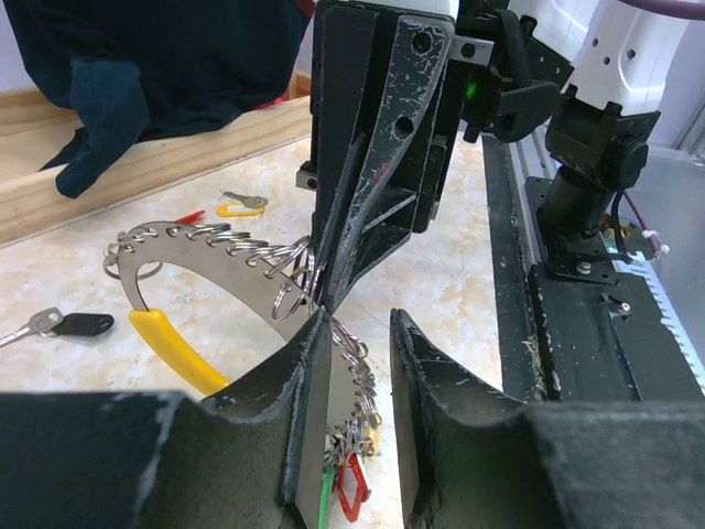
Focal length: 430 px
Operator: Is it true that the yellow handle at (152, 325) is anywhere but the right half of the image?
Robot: yes
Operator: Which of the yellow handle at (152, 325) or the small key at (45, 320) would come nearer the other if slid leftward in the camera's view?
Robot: the yellow handle
